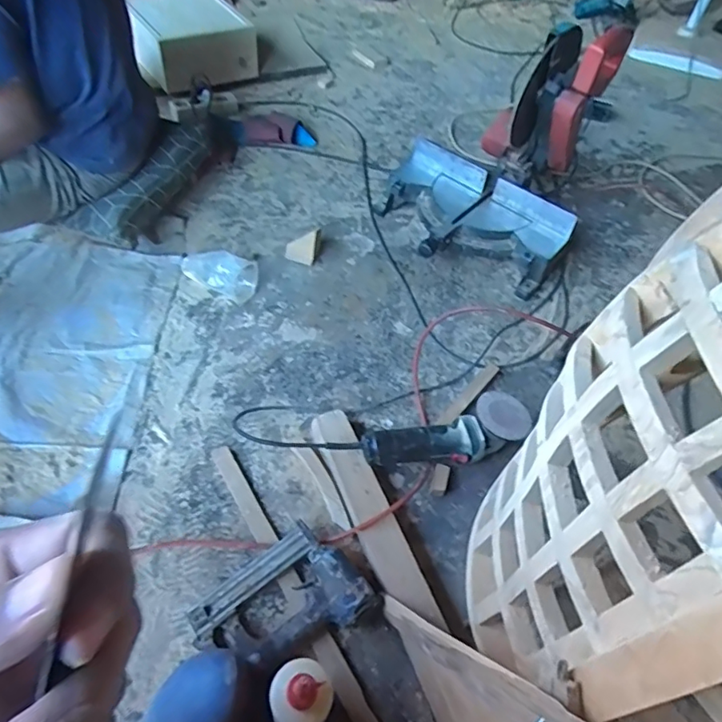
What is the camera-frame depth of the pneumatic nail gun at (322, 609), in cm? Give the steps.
Edge pixels: (200, 648), (329, 546)
Actual span across the view ≈ 23.0 cm
Span in pixels = √((329 − 200)² + (648 − 546)²) = 164 px
Focal length ≈ 530 px
Depth = focal length × actual span ÷ span in pixels = 530 × 23.0 ÷ 164 = 74.3 cm
